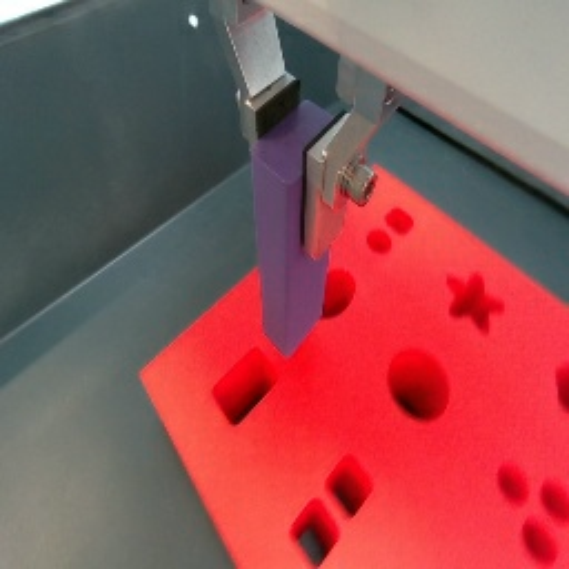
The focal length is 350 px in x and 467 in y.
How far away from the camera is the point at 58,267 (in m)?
0.294

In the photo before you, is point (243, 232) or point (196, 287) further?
point (243, 232)

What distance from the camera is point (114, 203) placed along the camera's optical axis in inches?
12.11

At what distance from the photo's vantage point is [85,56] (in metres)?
0.262

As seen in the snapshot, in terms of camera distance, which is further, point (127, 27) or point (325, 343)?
point (127, 27)

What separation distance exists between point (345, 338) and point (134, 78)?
9.28 inches

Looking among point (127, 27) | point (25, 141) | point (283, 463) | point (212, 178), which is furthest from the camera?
point (212, 178)

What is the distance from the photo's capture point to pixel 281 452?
0.186 m

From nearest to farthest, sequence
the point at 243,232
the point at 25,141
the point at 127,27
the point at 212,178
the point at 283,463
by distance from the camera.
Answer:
1. the point at 283,463
2. the point at 25,141
3. the point at 127,27
4. the point at 243,232
5. the point at 212,178

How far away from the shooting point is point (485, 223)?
1.102 feet

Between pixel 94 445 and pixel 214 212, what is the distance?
7.42 inches

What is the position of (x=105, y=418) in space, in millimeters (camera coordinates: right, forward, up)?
(-124, 248, -73)

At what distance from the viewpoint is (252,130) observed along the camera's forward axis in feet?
0.419

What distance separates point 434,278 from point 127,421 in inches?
9.02

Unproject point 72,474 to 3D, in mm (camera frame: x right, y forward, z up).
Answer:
(-138, 229, -95)

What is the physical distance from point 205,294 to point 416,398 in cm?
17.8

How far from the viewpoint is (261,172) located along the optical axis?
0.129 metres

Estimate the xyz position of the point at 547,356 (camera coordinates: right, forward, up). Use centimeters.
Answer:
(16.4, 20.9, -3.3)

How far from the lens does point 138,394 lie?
0.257 metres

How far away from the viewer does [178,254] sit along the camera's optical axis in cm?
32.3

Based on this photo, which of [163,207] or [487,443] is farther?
[163,207]

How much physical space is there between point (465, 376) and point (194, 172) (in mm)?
273

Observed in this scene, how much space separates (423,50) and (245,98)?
0.233 ft
